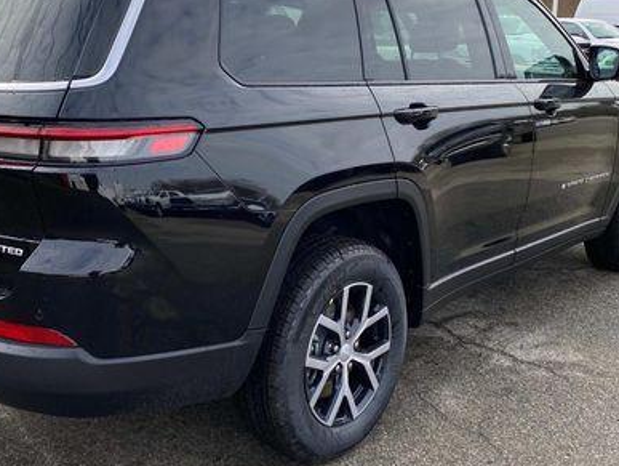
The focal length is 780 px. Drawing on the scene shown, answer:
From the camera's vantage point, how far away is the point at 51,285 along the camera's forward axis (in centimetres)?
206

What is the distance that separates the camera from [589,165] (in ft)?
14.4

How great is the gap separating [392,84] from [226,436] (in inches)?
58.4

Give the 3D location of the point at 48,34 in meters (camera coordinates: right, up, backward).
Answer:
(-0.75, 0.57, -2.17)

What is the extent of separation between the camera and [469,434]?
3.13 meters

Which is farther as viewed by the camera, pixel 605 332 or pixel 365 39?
pixel 605 332

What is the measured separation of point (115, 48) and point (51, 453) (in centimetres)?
156

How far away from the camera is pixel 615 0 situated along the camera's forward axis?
24007 mm

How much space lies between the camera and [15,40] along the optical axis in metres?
2.22

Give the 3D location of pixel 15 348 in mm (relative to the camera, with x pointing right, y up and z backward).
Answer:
(-816, -321, -2123)

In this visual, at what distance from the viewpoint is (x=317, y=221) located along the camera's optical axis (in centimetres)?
274

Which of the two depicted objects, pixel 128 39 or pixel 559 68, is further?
pixel 559 68

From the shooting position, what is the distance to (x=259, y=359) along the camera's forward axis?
2.61 metres

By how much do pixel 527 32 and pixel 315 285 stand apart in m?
2.12

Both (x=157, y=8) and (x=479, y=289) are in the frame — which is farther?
(x=479, y=289)

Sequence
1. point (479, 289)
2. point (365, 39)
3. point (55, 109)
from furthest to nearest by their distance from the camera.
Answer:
1. point (479, 289)
2. point (365, 39)
3. point (55, 109)

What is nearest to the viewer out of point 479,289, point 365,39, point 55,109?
point 55,109

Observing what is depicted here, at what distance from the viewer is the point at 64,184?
2009 millimetres

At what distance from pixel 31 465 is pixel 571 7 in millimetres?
41860

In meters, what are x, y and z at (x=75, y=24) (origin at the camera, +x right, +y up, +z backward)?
(-0.66, 0.59, -2.14)

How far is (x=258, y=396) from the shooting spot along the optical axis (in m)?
2.65

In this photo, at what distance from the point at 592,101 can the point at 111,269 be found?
10.3 feet

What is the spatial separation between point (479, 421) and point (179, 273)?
160 cm
